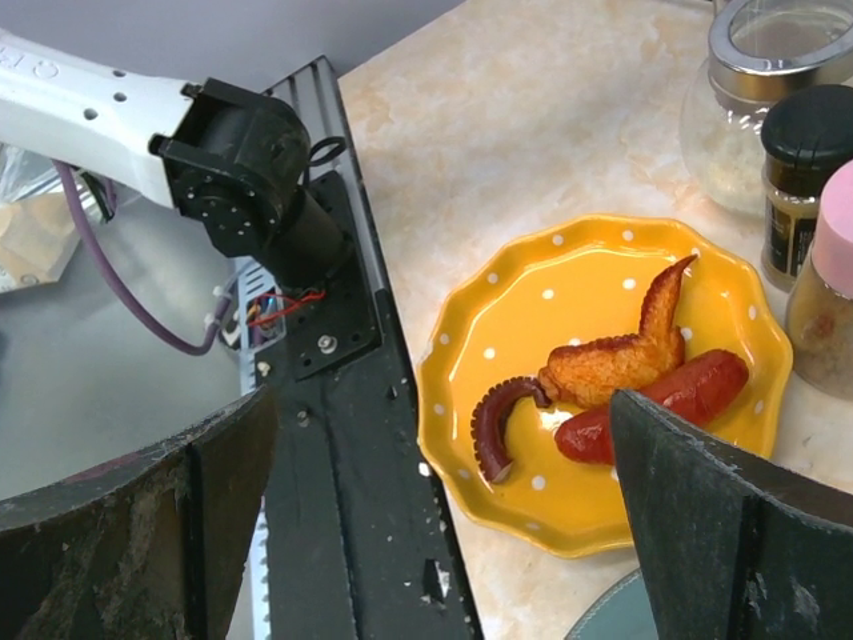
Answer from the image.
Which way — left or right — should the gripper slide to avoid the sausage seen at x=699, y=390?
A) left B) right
A) left
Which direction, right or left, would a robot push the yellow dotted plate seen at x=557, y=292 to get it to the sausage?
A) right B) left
A) right
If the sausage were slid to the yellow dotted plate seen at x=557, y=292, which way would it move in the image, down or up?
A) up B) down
A) up
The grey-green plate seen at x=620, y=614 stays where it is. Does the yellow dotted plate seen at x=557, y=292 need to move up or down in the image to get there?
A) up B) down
B) down
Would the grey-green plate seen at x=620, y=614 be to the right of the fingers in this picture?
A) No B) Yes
B) Yes
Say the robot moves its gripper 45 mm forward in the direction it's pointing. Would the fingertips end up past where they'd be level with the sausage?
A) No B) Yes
A) No
